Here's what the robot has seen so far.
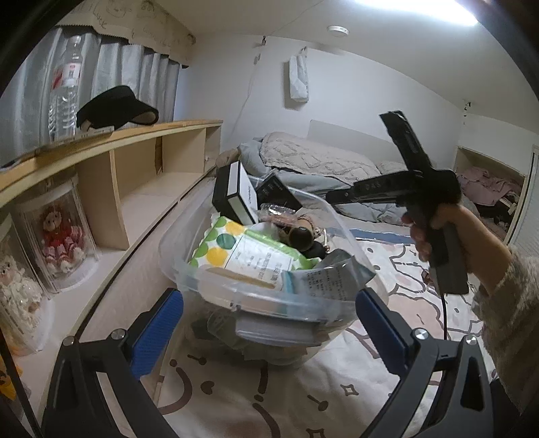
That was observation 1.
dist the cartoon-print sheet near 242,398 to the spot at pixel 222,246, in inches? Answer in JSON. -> {"result_in": 8.7}
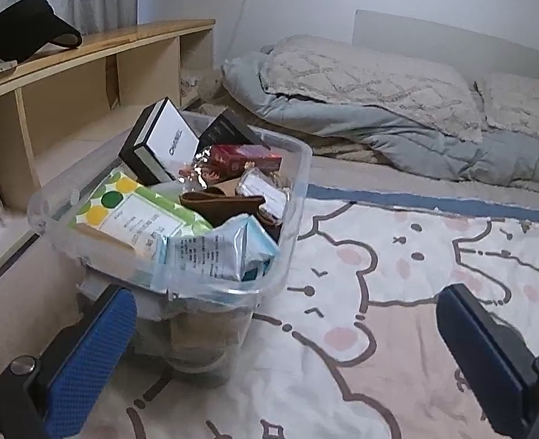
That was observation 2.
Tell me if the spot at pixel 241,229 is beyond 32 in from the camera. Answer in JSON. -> {"result": false}
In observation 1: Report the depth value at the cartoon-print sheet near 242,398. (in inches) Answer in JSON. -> {"result_in": 8.7}
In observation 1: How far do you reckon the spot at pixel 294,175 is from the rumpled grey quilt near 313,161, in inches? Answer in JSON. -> {"result_in": 5.6}
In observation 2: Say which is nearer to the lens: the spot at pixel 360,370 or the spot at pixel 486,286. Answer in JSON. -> {"result": "spot at pixel 360,370"}
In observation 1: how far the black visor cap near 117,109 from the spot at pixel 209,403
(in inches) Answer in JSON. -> {"result_in": 23.3}
